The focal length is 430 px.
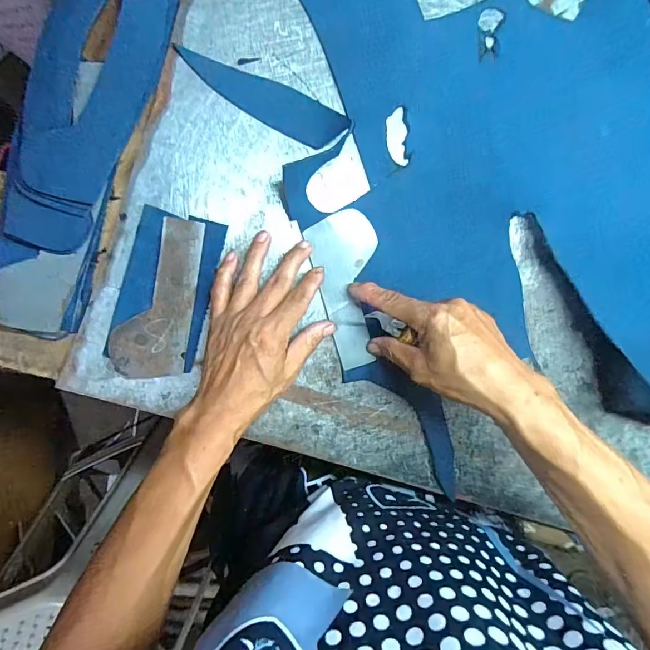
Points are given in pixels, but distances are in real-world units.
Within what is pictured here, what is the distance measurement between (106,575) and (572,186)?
0.51 m

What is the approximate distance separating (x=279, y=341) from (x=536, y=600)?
0.25 meters

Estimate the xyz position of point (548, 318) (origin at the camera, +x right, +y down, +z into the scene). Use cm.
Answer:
(22.0, -0.6, 42.0)

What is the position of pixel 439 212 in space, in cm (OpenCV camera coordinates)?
(10.6, -10.5, 39.7)

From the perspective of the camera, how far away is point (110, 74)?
1.136 feet

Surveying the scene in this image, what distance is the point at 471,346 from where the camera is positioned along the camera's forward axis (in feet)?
1.06

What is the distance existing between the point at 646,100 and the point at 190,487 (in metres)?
0.54

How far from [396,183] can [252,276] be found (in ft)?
0.51

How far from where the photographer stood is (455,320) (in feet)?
1.09

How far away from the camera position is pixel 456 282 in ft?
1.34

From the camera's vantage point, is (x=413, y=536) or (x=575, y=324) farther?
(x=575, y=324)

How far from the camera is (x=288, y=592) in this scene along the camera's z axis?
0.865 feet

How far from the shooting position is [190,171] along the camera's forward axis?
1.215 feet

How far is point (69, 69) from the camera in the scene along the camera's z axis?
1.096ft

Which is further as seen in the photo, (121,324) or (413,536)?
(121,324)

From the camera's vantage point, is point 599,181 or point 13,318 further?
point 599,181

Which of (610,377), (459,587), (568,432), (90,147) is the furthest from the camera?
(610,377)

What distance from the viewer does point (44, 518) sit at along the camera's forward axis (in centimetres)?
107.1

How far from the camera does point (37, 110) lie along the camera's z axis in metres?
0.33

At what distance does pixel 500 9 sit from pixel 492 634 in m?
0.48

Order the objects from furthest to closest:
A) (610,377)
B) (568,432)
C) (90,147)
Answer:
(610,377)
(90,147)
(568,432)

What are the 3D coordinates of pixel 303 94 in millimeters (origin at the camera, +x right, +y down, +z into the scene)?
(-19, -203, 377)

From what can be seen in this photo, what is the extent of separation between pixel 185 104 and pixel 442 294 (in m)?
0.28
